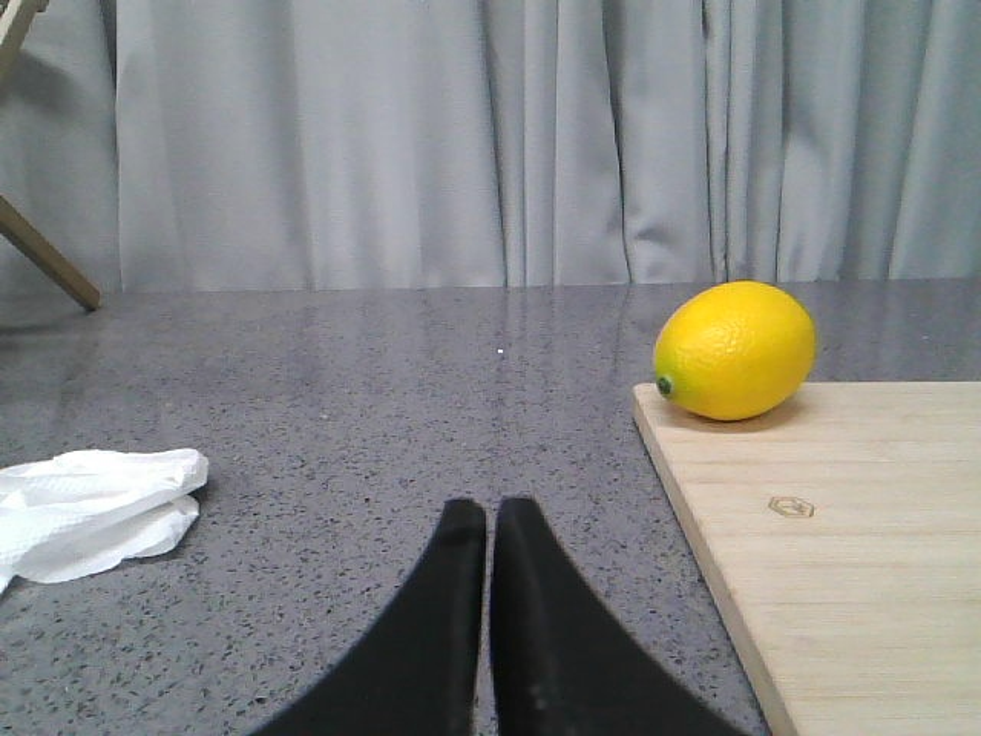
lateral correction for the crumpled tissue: left
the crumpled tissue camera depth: 31.1 centimetres
